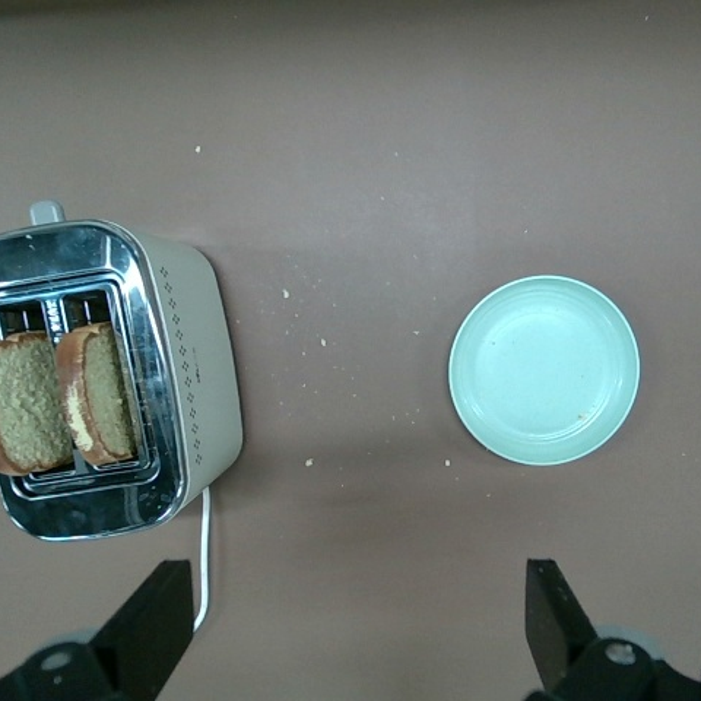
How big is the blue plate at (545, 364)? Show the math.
Physical size: about 19.8 cm
Edges: (544, 276), (544, 465)
Apparent size = 465 - 276 = 189 px
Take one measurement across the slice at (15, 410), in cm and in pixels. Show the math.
Physical size: about 9.7 cm
Edges: (2, 341), (27, 471)
Apparent size = sqrt((27 - 2)^2 + (471 - 341)^2) = 132 px
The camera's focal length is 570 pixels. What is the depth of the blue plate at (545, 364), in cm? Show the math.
Depth = focal length * physical size / apparent size = 570 * 19.8 / 189 = 59.7 cm
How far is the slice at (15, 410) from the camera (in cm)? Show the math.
Depth = focal length * physical size / apparent size = 570 * 9.7 / 132 = 41.9 cm
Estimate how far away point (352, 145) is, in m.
0.588
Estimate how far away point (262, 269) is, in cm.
60.0
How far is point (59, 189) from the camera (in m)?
0.596
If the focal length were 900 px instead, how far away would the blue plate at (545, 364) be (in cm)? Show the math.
Depth = focal length * physical size / apparent size = 900 * 19.8 / 189 = 94.3 cm
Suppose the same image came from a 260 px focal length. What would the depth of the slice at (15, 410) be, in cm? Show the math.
Depth = focal length * physical size / apparent size = 260 * 9.7 / 132 = 19.1 cm
